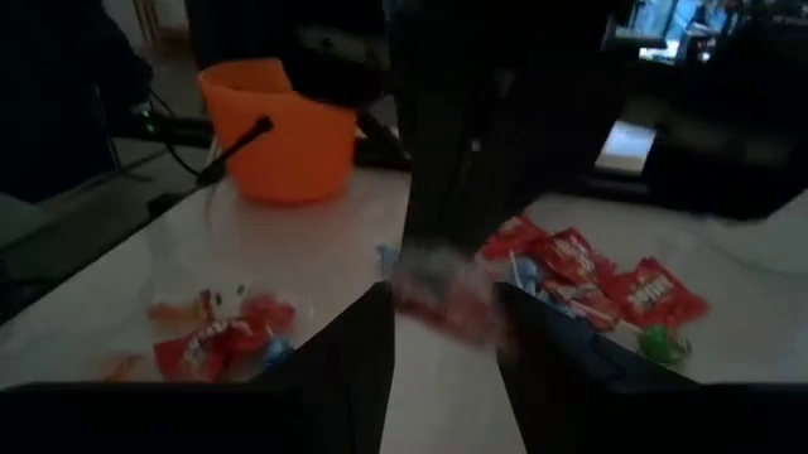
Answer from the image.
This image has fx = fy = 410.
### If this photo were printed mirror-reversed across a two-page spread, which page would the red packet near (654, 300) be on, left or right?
left

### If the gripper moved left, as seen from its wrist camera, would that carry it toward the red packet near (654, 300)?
no

